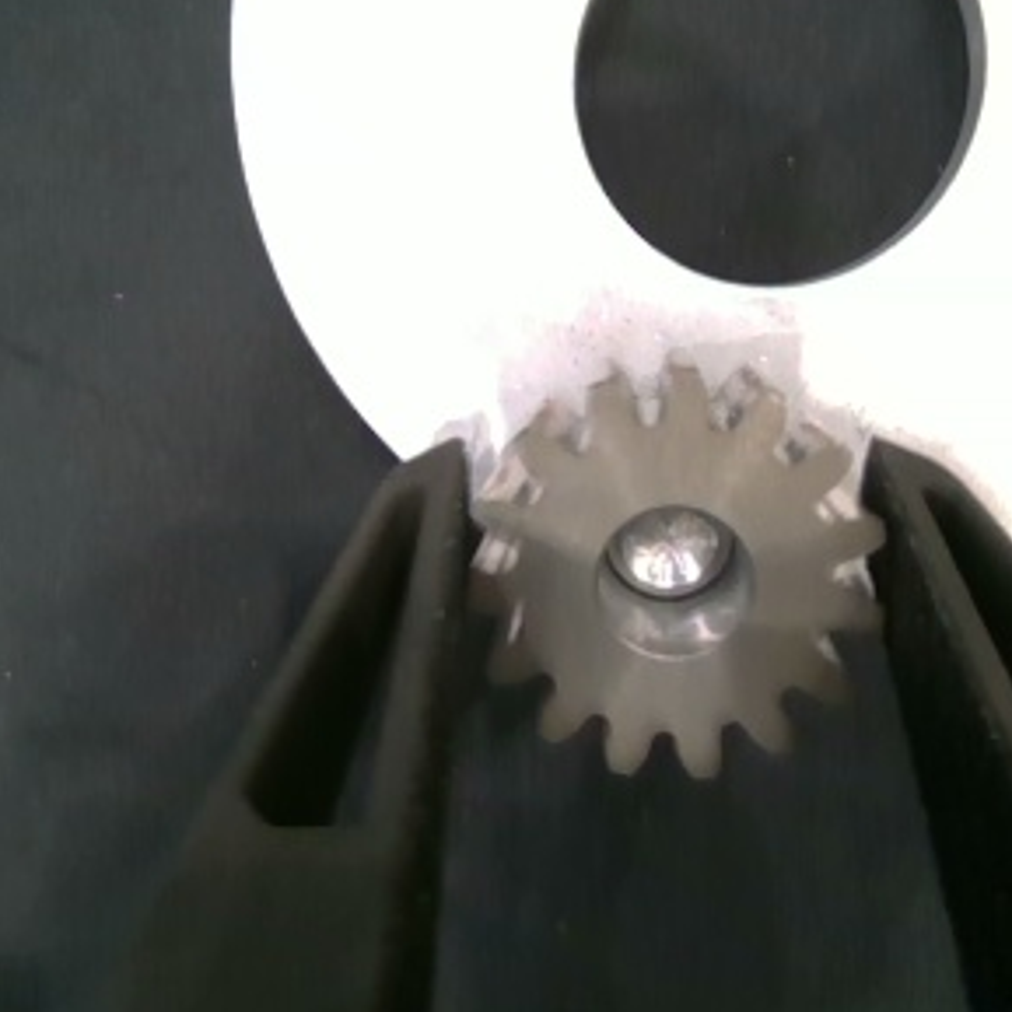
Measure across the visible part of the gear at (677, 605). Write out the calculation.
Actual size ≈ 3.9 cm
Edge pixels: (677, 369), (677, 751)
Apparent size = 751 - 369 = 382 px
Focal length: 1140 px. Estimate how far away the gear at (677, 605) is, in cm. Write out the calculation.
Distance from the camera = focal length × actual size / apparent size = 1140 × 3.9 / 382 = 11.6 cm
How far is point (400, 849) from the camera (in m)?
0.074
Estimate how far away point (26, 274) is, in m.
0.157
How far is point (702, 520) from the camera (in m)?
0.121
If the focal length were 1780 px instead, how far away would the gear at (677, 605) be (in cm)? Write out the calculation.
Distance from the camera = focal length × actual size / apparent size = 1780 × 3.9 / 382 = 18.2 cm
